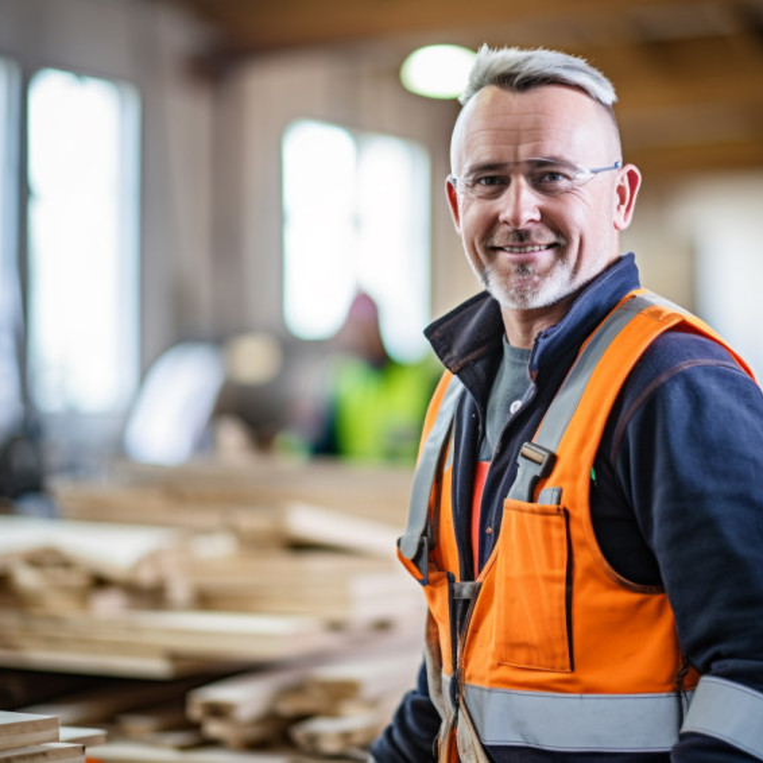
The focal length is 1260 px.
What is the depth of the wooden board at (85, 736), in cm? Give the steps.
Edge pixels: (58, 734), (106, 738)
Real size ≈ 8.8 cm
Size in the image = √((106 - 58)² + (738 - 734)²) = 48 px
Distance = focal length · real size / size in the image = 1260 · 8.8 / 48 = 231.0 cm
